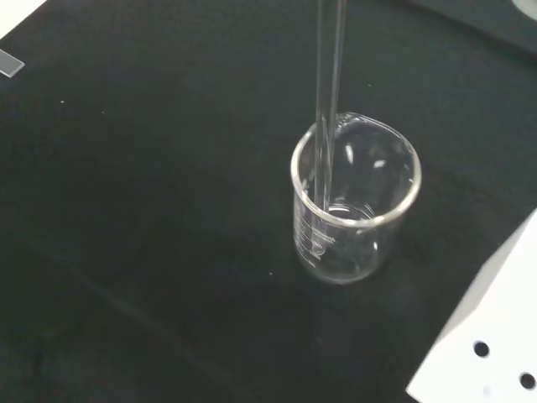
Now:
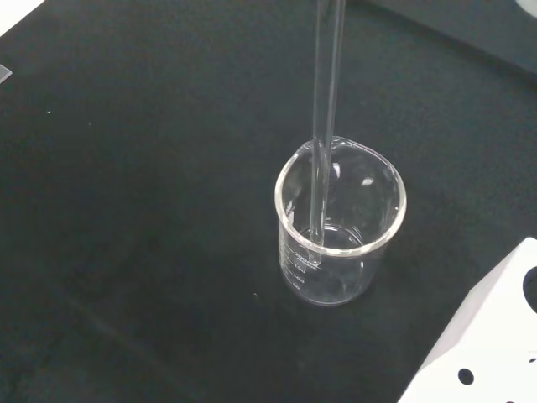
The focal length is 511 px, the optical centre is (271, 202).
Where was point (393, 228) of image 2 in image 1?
[407, 201]
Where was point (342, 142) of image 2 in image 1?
[355, 118]
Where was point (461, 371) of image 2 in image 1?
[476, 344]
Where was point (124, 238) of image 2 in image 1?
[140, 222]
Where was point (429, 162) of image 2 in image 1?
[438, 142]
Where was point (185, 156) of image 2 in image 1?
[197, 142]
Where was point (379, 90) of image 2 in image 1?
[386, 73]
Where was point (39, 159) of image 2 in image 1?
[54, 149]
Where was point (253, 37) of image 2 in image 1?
[260, 24]
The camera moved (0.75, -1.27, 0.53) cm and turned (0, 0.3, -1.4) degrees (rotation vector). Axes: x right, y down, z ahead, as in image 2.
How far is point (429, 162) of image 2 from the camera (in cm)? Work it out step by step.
Match in image 1: (438, 142)
Lens distortion: small
Corrected for the turn = (438, 142) rotated by (0, -0.3, 1.4) degrees = (436, 146)
Parallax in y = 146 − 162 = -16 px
Pixels from centre = 146 − 202 = -56 px
Depth = (focal length × move down − pixels from centre × move ahead) / parallax = (511 × (-1.27) − (-56) × 0.53) / (-16) = (-648.97 − (-29.68)) / (-16) = -619.29 / (-16) = 38.7 cm
